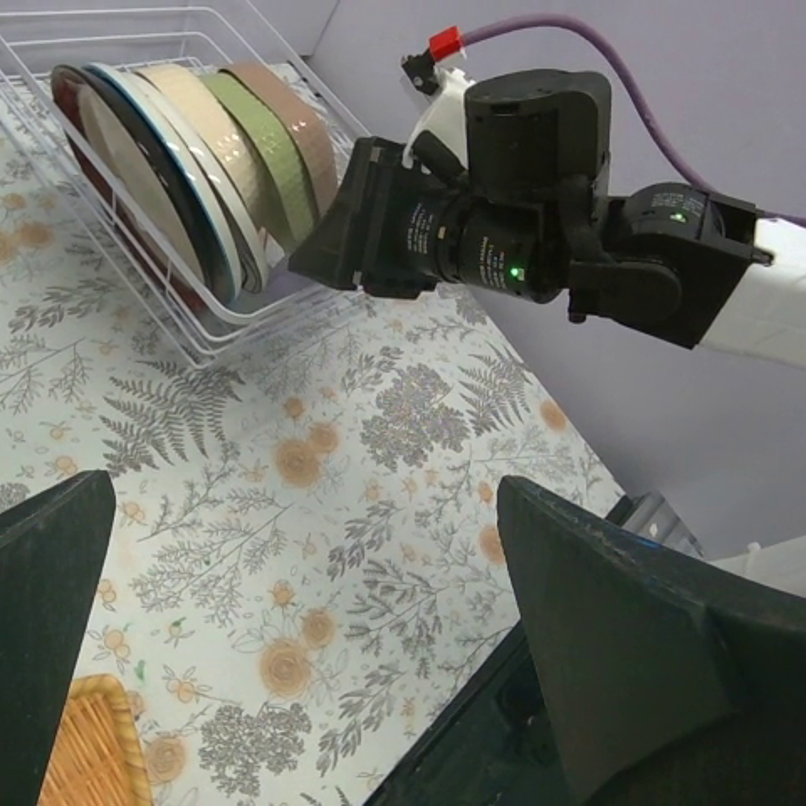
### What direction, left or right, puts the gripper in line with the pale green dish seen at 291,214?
It's left for the pale green dish seen at 291,214.

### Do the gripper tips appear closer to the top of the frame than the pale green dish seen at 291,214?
No.

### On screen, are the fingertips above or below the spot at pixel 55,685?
The fingertips appear above the spot at pixel 55,685 in the picture.

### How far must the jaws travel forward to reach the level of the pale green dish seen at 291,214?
Roughly 0.369m.

